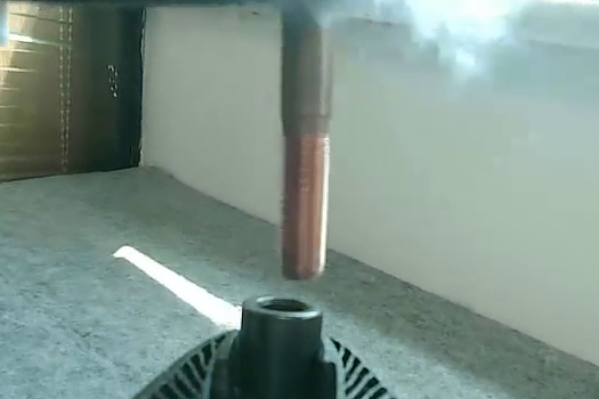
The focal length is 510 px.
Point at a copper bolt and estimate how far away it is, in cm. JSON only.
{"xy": [306, 48], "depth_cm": 10.3}
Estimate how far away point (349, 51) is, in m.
0.52
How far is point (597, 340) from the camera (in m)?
0.44
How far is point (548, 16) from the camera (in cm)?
37.3
